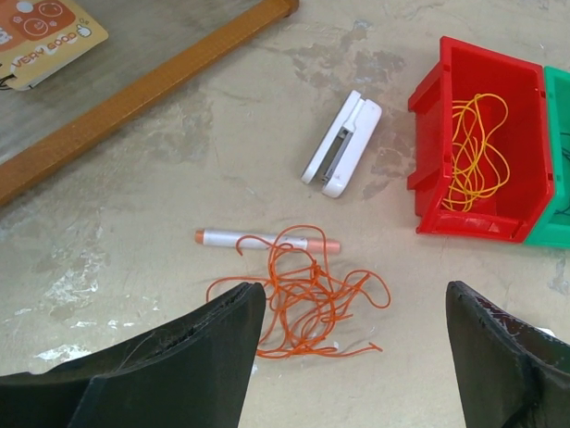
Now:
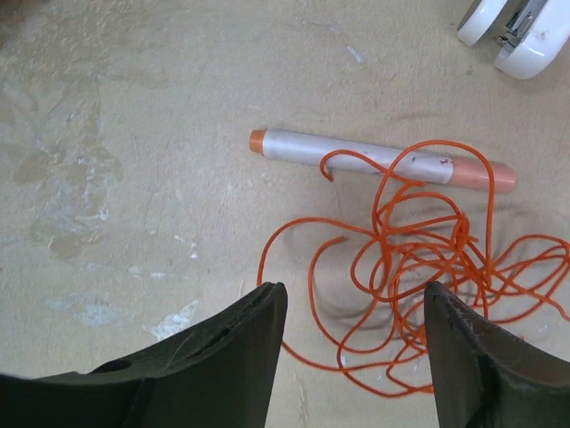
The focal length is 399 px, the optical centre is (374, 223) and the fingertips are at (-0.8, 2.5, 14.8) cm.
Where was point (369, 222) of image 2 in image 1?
[266, 275]
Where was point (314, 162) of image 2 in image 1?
[232, 245]
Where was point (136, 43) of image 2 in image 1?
[126, 189]
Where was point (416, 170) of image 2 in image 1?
[288, 244]
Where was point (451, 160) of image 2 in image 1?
[306, 238]
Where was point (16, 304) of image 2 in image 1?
[14, 359]
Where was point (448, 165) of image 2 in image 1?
[304, 240]
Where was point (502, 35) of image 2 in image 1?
[322, 178]
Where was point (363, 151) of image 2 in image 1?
[259, 235]
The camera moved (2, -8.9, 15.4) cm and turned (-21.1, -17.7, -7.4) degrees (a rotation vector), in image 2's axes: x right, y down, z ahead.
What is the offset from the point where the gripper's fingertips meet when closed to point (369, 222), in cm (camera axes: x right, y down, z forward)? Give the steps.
Same point in image 1: (266, 275)
Lens distortion: small
Without the rotation = (266, 275) rotated by (21.1, 17.7, 7.4) degrees = (396, 120)
Disparity in y = 120 - 222 = -102 px
Pixels from centre = 120 - 223 = -103 px
Depth = (focal length * move down - pixels from centre * move ahead) / disparity = (399 * (-8.9) - (-103) * 15.4) / (-102) = (-3551.1 - (-1586.2)) / (-102) = -1964.9 / (-102) = 19.3 cm
Right of the camera = (x - centre x) * depth / focal length = (369 - 374) * 19.3 / 399 = -0.2 cm
Down from the camera = (y - centre y) * depth / focal length = (222 - 223) * 19.3 / 399 = 0.0 cm
From the fingertips = (right, down, depth) - fingertips = (-0.2, 0.0, 19.3) - (-0.8, 2.5, 14.8) = (0.6, -2.5, 4.5) cm
Between the fingers? no
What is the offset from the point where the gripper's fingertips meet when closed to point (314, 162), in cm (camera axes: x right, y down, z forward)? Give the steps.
Same point in image 1: (232, 245)
Lens distortion: small
Without the rotation = (232, 245) rotated by (21.1, 17.7, 7.4) degrees = (366, 85)
Disparity in y = 85 - 162 = -77 px
Pixels from centre = 85 - 223 = -138 px
Depth = (focal length * move down - pixels from centre * move ahead) / disparity = (399 * (-8.9) - (-138) * 15.4) / (-77) = (-3551.1 - (-2125.2)) / (-77) = -1425.9 / (-77) = 18.5 cm
Right of the camera = (x - centre x) * depth / focal length = (314 - 374) * 18.5 / 399 = -2.8 cm
Down from the camera = (y - centre y) * depth / focal length = (162 - 223) * 18.5 / 399 = -2.8 cm
From the fingertips = (right, down, depth) - fingertips = (-2.8, -2.8, 18.5) - (-0.8, 2.5, 14.8) = (-2.0, -5.3, 3.7) cm
Between the fingers? no
